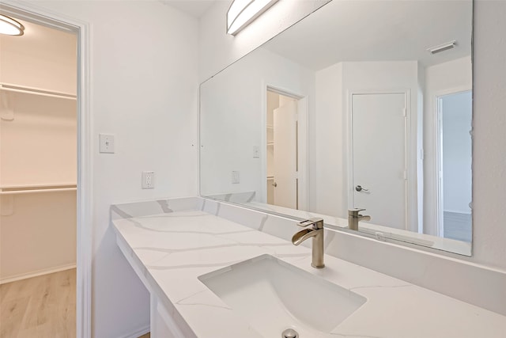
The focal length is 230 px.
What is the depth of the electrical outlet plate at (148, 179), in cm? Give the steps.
Edges: (148, 171), (148, 189)
True size ≈ 11.7 cm
Size in the image = 189 − 171 = 18 px
Depth = focal length × true size / size in the image = 230 × 11.7 / 18 = 149.5 cm
